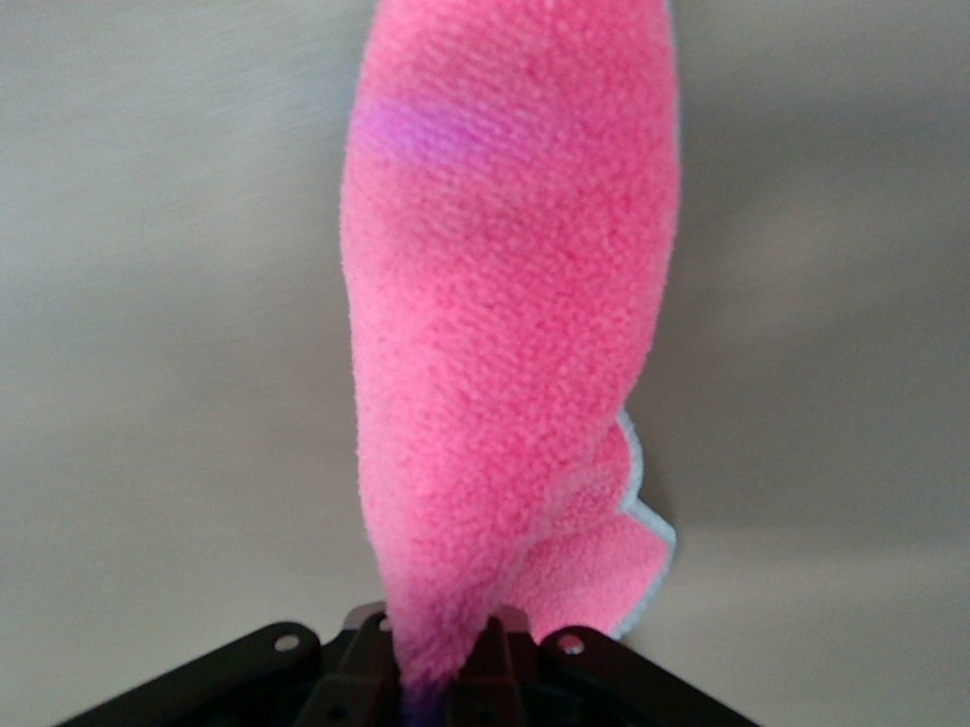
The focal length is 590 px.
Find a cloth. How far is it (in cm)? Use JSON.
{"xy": [508, 305], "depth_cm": 11.2}
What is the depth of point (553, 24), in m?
0.112
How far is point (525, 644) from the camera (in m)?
0.116
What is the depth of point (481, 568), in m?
0.107
